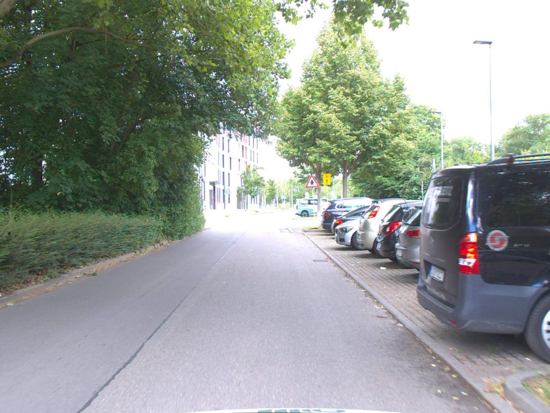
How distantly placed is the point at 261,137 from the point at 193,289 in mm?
9750

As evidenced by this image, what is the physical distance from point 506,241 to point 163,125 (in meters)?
13.4

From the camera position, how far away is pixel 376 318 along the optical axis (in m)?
7.53

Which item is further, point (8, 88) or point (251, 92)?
point (251, 92)

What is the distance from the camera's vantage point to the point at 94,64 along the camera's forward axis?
14787mm

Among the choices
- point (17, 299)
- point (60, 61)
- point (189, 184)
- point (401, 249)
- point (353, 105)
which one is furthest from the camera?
point (353, 105)

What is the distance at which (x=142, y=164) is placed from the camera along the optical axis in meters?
16.1

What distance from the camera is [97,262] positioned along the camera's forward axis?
43.1 ft

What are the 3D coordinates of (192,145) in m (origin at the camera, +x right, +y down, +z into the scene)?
(-3.40, -2.39, 22.83)

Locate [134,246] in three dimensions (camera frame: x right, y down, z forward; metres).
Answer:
(-4.01, 1.10, 15.81)

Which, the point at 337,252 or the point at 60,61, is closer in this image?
the point at 60,61

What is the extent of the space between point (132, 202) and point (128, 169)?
2251mm

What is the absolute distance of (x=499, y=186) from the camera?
5.23m

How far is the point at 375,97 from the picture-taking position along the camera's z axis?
29.0 meters

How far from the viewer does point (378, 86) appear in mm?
29290

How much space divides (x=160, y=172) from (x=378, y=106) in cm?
1433

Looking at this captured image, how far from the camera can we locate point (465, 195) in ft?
17.6

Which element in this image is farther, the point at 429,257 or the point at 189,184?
the point at 189,184

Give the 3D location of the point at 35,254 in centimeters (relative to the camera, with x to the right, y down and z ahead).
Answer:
(-396, 76, 914)

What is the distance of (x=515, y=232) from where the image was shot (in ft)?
16.8

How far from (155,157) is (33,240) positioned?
7.48m

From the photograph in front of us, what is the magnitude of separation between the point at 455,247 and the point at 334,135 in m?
23.1

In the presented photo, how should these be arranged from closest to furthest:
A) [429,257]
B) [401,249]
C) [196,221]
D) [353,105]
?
1. [429,257]
2. [401,249]
3. [196,221]
4. [353,105]
